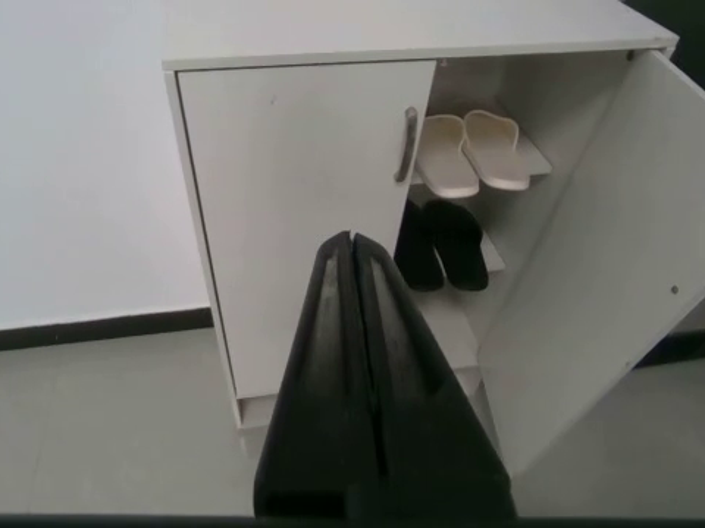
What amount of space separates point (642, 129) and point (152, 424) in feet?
3.06

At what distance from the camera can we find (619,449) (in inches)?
40.40

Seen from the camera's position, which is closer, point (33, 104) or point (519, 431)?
point (33, 104)

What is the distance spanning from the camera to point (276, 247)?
1.886 feet

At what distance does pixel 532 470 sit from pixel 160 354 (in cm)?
80.0

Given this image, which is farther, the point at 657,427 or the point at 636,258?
the point at 657,427

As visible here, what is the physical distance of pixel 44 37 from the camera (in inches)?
23.55

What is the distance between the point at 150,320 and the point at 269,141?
2.316 feet

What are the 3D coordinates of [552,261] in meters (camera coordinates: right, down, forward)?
(0.289, -0.003, 0.725)

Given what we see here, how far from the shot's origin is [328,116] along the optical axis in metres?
0.46

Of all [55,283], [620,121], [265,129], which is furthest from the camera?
[55,283]

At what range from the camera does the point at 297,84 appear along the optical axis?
0.43m

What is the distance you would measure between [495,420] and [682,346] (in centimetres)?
56.0

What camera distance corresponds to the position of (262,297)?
2.087 ft

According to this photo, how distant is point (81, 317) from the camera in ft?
3.20

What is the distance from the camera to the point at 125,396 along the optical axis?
958 mm

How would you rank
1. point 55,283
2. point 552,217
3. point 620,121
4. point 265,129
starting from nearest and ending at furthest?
point 265,129
point 620,121
point 552,217
point 55,283

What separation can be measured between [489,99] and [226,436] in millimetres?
785

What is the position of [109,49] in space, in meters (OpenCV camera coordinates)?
(-0.327, -0.290, 0.624)

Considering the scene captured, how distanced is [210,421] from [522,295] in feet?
2.08

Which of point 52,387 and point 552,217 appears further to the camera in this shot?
point 52,387

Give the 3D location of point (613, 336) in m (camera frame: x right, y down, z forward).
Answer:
(0.325, 0.091, 0.629)

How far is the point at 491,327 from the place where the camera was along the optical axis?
3.025 ft
